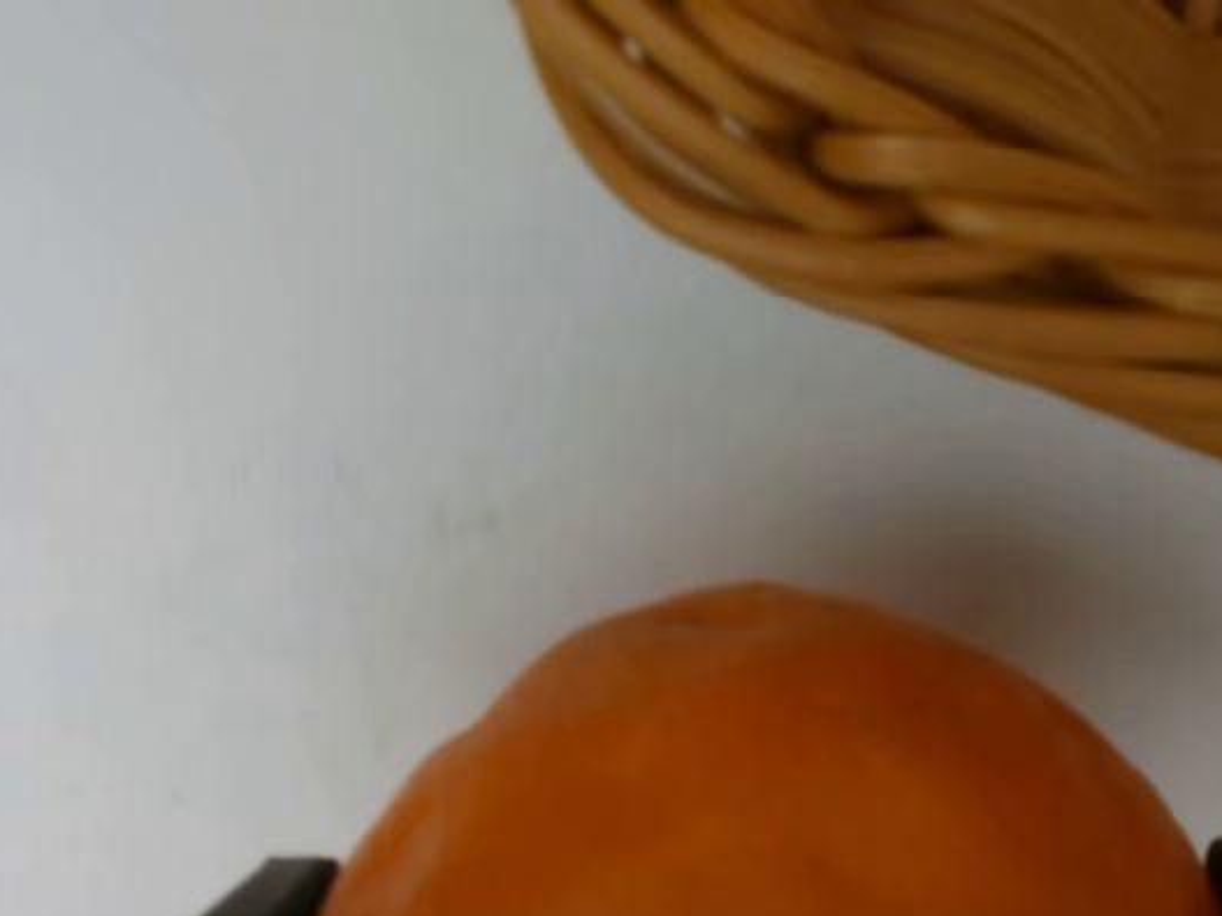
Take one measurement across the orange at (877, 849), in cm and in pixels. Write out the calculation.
Actual span ≈ 6.0 cm
Endpoints: (360, 849), (1190, 849)
Span in the image = 1190 - 360 = 830 px
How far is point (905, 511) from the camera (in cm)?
15.2
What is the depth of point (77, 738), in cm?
15.6
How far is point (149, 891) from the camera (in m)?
0.159
